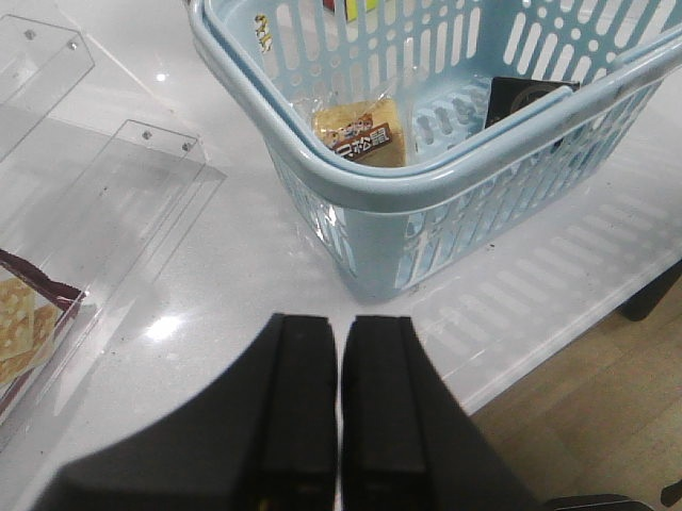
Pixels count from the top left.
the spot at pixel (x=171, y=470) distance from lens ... 2.5 inches
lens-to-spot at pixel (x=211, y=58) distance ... 12.0 inches
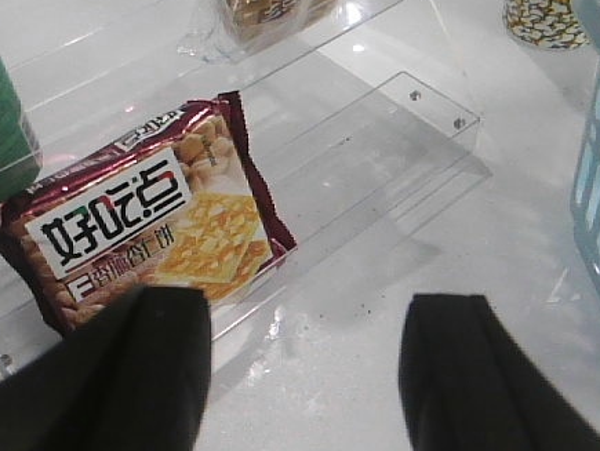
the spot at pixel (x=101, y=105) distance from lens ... 22.0 inches
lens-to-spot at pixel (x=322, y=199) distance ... 18.9 inches
